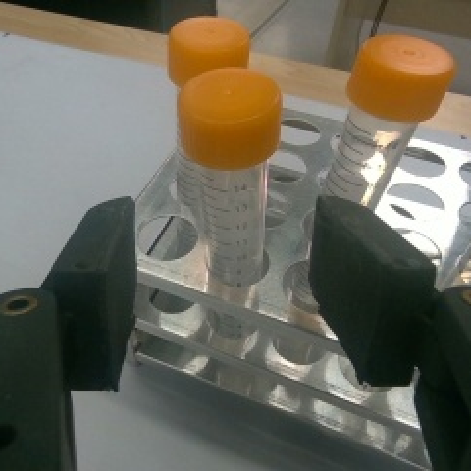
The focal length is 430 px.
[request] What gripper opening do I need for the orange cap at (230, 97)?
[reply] 0.019 metres
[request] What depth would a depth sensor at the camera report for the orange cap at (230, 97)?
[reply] 0.082 metres
